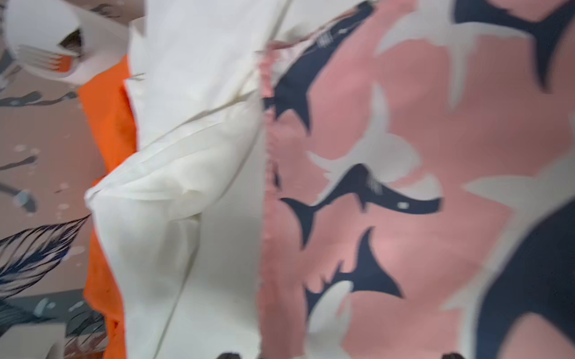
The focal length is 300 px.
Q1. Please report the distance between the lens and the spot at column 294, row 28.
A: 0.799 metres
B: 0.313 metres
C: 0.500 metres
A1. B

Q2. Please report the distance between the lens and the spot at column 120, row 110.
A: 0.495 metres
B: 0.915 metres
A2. A

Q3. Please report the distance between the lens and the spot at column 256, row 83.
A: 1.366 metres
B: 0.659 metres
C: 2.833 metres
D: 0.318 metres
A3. D

